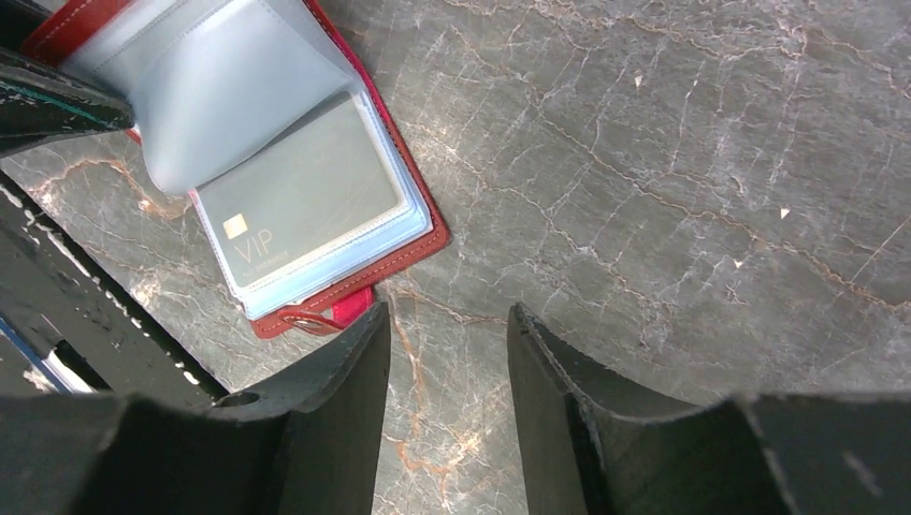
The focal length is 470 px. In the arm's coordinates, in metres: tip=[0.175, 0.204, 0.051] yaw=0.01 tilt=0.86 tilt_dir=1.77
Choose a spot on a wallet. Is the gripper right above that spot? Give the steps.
Wallet: at (266, 131)
Spot straight below the gripper: (474, 293)
Offset right in the image ≈ -0.082 m
Offset up in the image ≈ 0.067 m
Image right, in the arm's axes = (cos(yaw), sin(yaw)) = (cos(0.01), sin(0.01)) = (1.000, 0.010)
Image up, in the arm's axes = (-sin(yaw), cos(yaw)) = (-0.010, 1.000)
Move = offset right × image right + offset up × image up = -0.082 × (1.000, 0.010) + 0.067 × (-0.010, 1.000) = (-0.083, 0.066) m
New position = tip + move = (0.175, 0.204) + (-0.083, 0.066) = (0.092, 0.270) m
Distance to move = √((-0.083)² + 0.066²) = 0.106 m
Lined up (within 0.02 m)? 0.106 ≥ 0.02, so no
